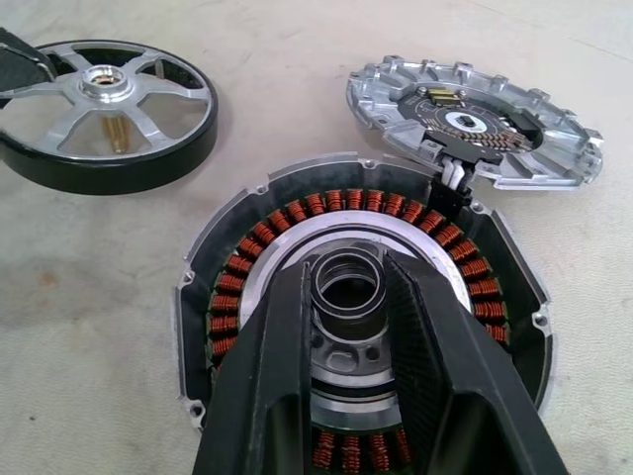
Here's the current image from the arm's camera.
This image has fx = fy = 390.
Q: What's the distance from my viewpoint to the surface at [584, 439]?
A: Maybe 4.1 inches.
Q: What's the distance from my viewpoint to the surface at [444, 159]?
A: Maybe 4.6 inches.
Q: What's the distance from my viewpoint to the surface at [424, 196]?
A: Maybe 4.9 inches.
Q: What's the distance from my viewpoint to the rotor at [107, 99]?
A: Maybe 5.7 inches.
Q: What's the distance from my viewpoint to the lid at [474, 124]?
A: Maybe 5.8 inches.
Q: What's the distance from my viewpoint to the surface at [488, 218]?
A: Maybe 4.4 inches.
